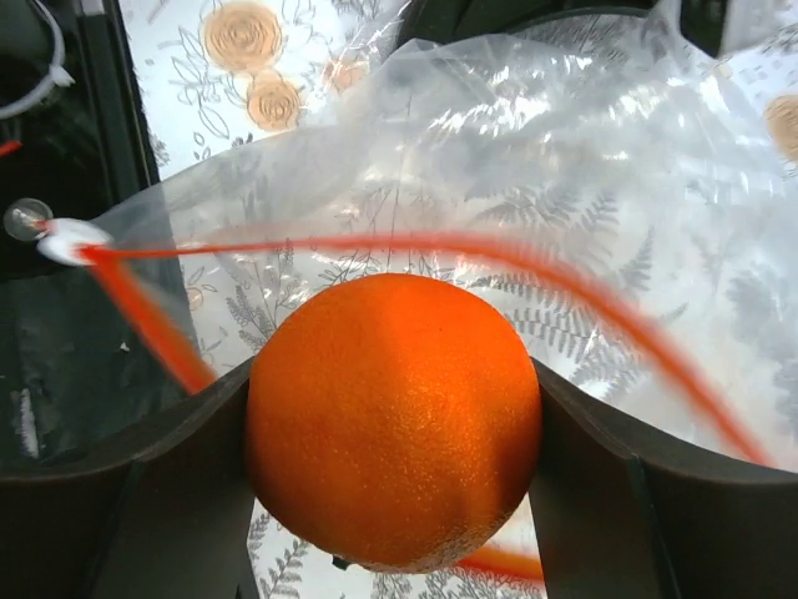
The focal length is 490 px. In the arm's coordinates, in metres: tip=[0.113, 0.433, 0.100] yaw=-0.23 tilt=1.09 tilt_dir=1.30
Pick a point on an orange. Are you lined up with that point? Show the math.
Orange: at (394, 408)
Spot straight below the gripper: (394, 367)
Offset right in the image ~ -0.004 m
Offset up in the image ~ -0.012 m
Image right, in the arm's axes = (cos(yaw), sin(yaw)) = (cos(-0.23), sin(-0.23)) = (0.974, -0.228)
Image up, in the arm's axes = (-sin(yaw), cos(yaw)) = (0.228, 0.974)
Move = offset right * image right + offset up * image up = -0.004 * (0.974, -0.228) + (-0.012) * (0.228, 0.974) = (-0.007, -0.011) m
New position = tip + move = (0.113, 0.433) + (-0.007, -0.011) = (0.106, 0.422) m
Length of the move = sqrt((-0.007)**2 + (-0.011)**2) = 0.013 m
Lined up (within 0.02 m)? 0.013 < 0.02, so yes
